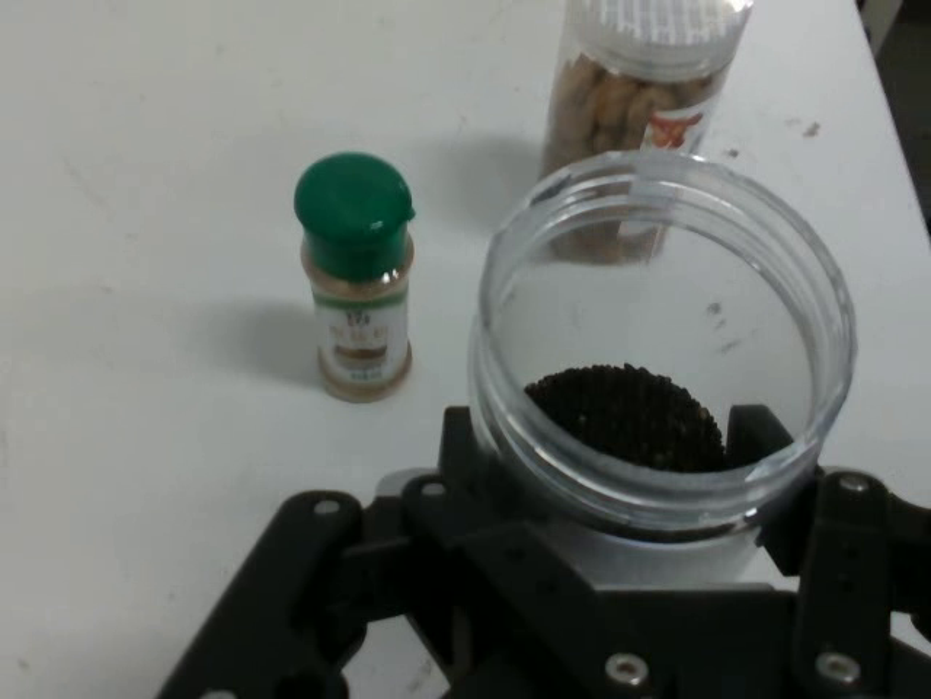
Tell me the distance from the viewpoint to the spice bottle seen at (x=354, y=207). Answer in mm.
270 millimetres
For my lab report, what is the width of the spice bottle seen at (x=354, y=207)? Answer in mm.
33 millimetres
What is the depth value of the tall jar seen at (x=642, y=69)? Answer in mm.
306 millimetres
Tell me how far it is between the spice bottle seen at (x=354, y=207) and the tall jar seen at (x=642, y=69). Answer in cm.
11.5 centimetres
